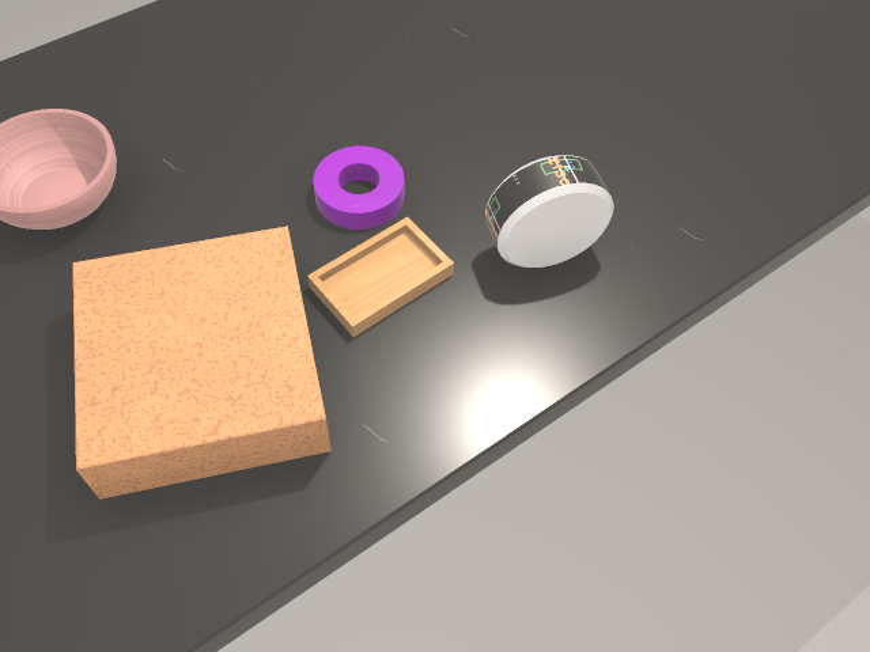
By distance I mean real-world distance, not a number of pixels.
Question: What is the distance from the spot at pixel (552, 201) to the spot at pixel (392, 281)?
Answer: 5.0 in

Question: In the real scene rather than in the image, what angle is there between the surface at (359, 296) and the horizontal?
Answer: 0°

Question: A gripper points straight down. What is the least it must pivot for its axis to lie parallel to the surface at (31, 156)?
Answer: 39°

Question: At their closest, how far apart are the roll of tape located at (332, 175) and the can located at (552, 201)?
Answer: 2.9 in

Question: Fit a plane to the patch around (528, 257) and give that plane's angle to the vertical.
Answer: 0°

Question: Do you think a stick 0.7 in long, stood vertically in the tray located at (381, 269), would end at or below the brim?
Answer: No

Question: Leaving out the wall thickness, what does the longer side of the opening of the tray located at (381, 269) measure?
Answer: 3.1 in

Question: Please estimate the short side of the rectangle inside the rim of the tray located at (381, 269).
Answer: 1.7 in

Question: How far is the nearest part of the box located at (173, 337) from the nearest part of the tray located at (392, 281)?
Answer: 0.3 in

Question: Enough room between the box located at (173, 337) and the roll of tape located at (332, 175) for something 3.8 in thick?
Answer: No

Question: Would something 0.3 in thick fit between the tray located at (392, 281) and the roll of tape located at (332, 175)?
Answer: Yes

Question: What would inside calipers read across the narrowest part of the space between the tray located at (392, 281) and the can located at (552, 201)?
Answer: 1.3 in

